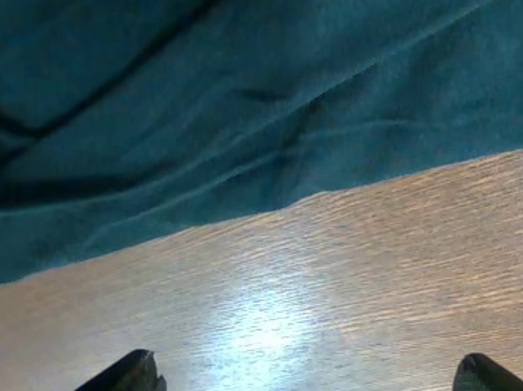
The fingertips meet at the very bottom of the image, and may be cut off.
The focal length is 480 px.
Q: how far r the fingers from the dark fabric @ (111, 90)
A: 19.3 centimetres.
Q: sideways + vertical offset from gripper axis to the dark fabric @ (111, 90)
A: 9.7 centimetres to the left, then 2.3 centimetres up.
